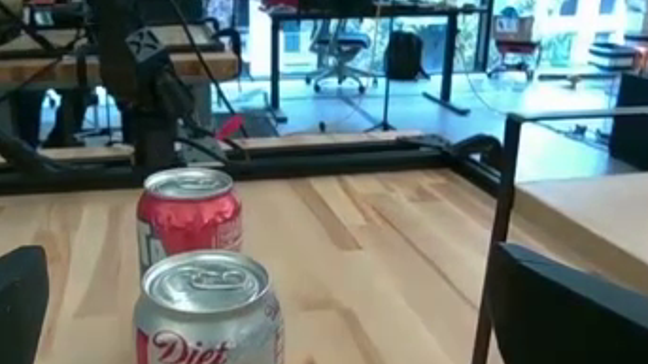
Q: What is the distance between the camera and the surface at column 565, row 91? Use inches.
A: Its depth is about 160.0 in.
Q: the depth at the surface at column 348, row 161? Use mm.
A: 779 mm.
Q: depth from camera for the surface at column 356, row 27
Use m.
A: Roughly 3.824 m.
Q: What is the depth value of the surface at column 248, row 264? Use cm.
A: I'd say 25.9 cm.
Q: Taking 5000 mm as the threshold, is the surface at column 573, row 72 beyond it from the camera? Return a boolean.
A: False
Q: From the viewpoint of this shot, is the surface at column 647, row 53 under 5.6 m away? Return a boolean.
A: True
